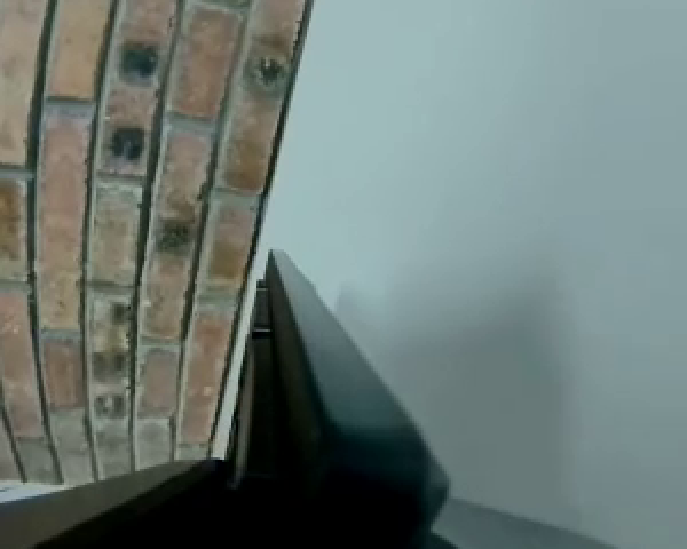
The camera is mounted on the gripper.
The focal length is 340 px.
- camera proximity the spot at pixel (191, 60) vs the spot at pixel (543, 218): The spot at pixel (543, 218).
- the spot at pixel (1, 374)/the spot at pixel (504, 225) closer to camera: The spot at pixel (504, 225).
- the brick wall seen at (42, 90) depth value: 22.5 centimeters.
